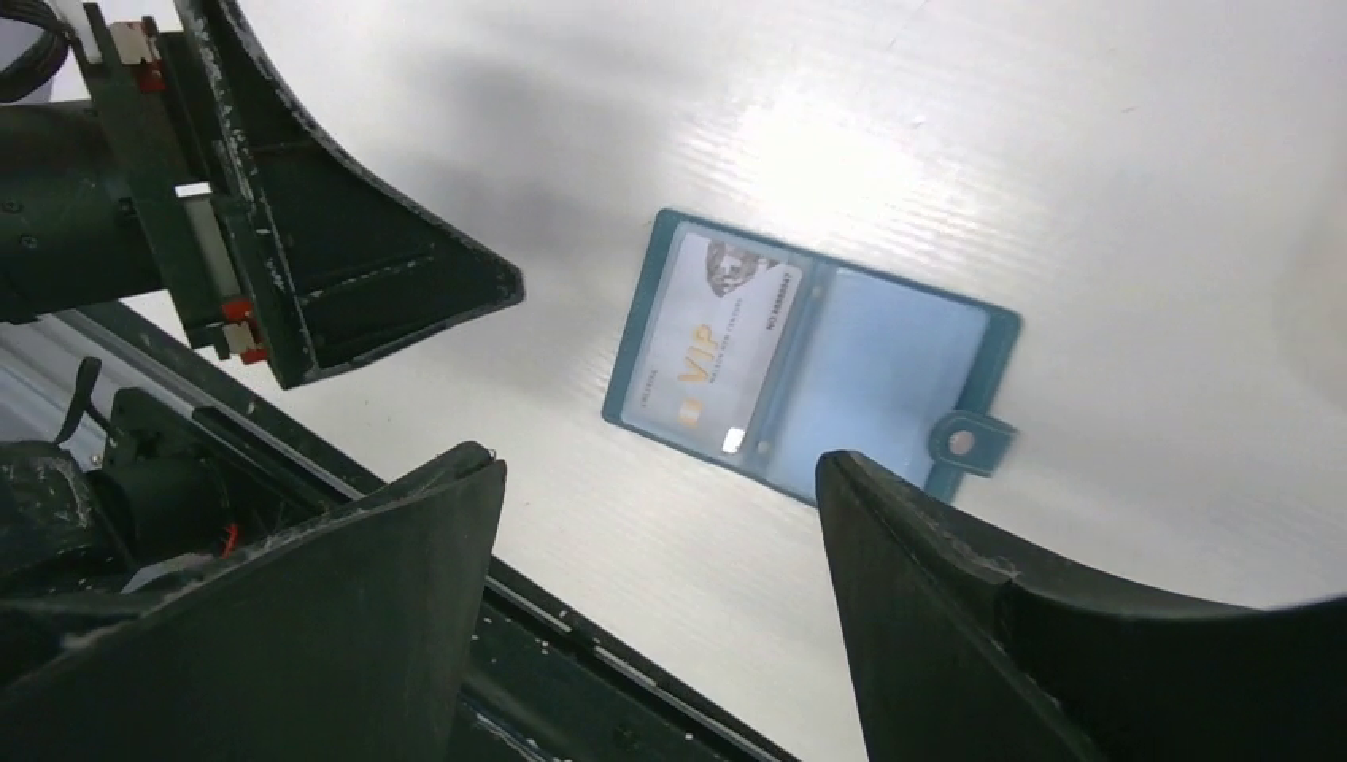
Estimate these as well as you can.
Input: In the real world, how wide is the credit card at (714, 337)? Round it. Use a full sentence.
Output: To fit around the credit card at (714, 337), the fingers should spread 6 cm.
Input: Held next to each other, which is bigger, the blue card holder at (798, 356) or the credit card at (714, 337)? Use a full sentence.
Output: Out of the blue card holder at (798, 356) and the credit card at (714, 337), the one that is bigger in person is the blue card holder.
Input: Would a ruler show the blue card holder at (798, 356) as wider than 4 cm? (yes/no)
Output: yes
Input: Between the blue card holder at (798, 356) and the credit card at (714, 337), what's the distance? Round it. Use a full sentence.
Output: The Euclidean distance from the blue card holder at (798, 356) to the credit card at (714, 337) measures 4 cm.
